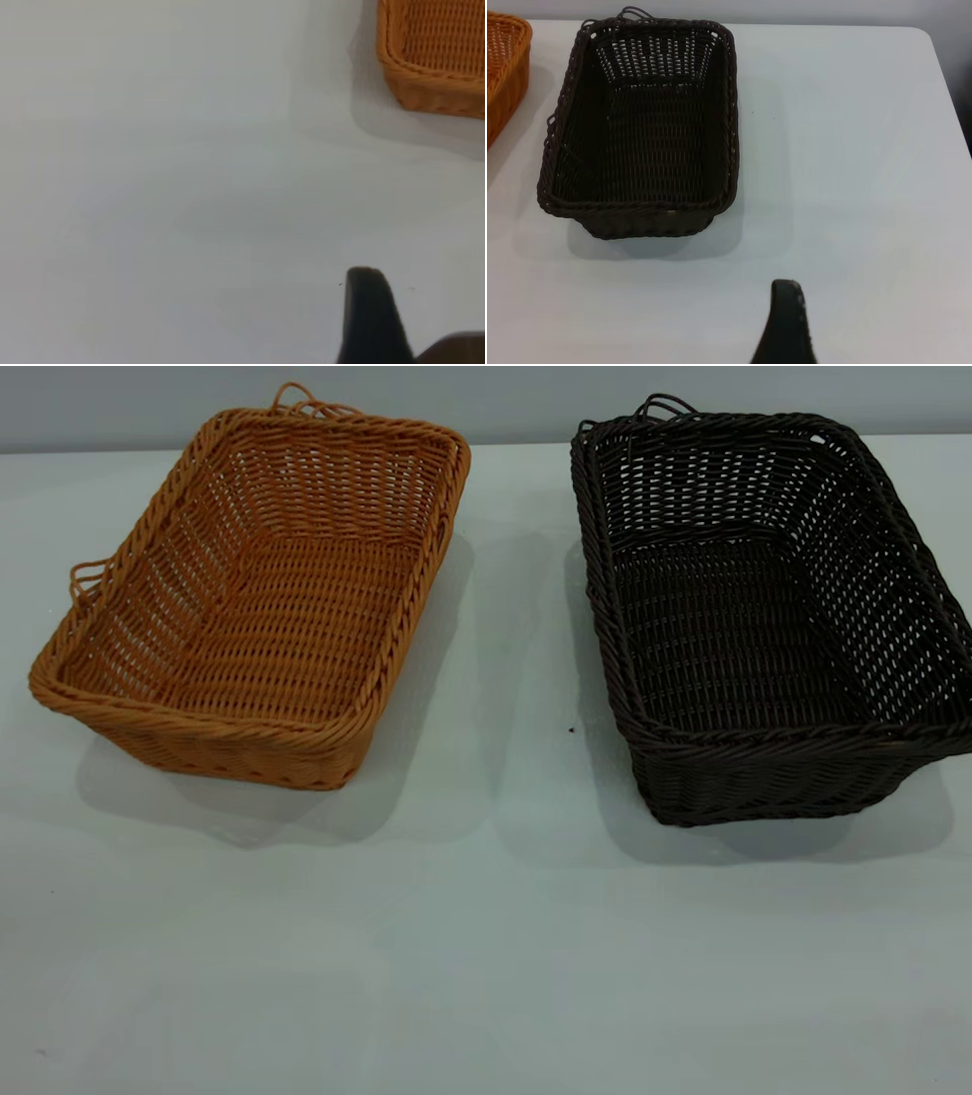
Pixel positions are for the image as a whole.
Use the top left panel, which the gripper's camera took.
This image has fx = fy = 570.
The brown basket at x=468, y=32 lies at roughly 58.1cm from the camera.
The photo places the point at x=198, y=176 at a depth of 53.3cm.
The range from the camera to the point at x=70, y=143 is 55.6cm.
The z-distance from the camera to the point at x=119, y=134 is 55.8cm.
The camera is separated from the point at x=72, y=218 by 52.1cm.
The point at x=60, y=123 is at a depth of 56.6cm.
From where the picture was taken, the point at x=230, y=179 is about 53.1cm away.
